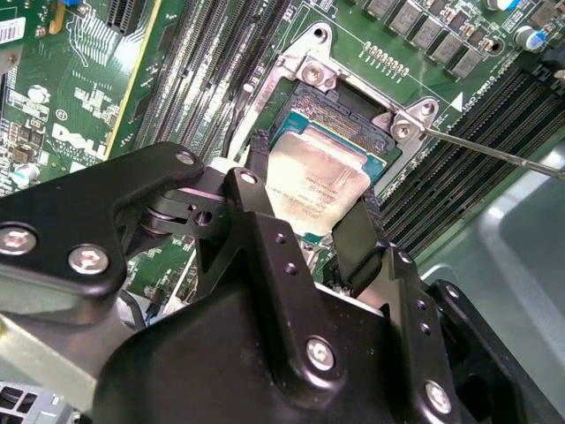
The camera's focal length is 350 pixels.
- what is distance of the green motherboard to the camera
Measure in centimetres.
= 15.2
